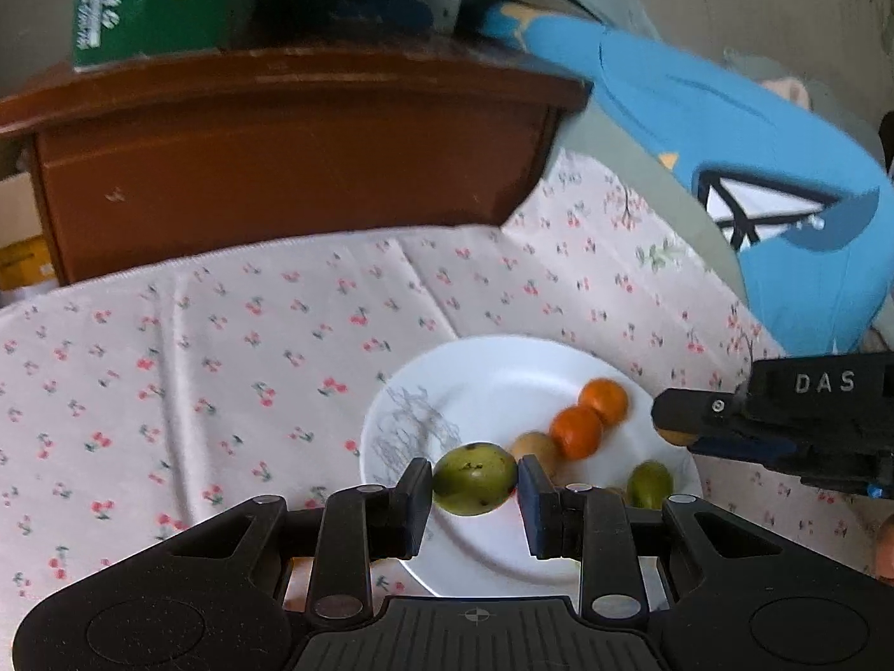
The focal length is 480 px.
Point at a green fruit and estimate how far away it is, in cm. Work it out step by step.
Position in the image: (476, 477)
Endpoints: (474, 443), (474, 515)
Apparent size = 515 - 443 = 72 px
Physical size ≈ 2.3 cm
Depth = focal length · physical size / apparent size = 480 · 2.3 / 72 = 15.3 cm
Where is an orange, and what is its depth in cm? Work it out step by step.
Position in the image: (574, 429)
Endpoints: (563, 410), (592, 454)
Apparent size = √((592 - 563)² + (454 - 410)²) = 53 px
Physical size ≈ 3.1 cm
Depth = focal length · physical size / apparent size = 480 · 3.1 / 53 = 28.1 cm
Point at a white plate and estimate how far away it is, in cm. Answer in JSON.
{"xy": [486, 389], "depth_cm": 30.7}
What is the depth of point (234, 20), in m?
0.239
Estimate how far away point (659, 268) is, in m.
0.352
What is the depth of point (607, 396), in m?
0.291
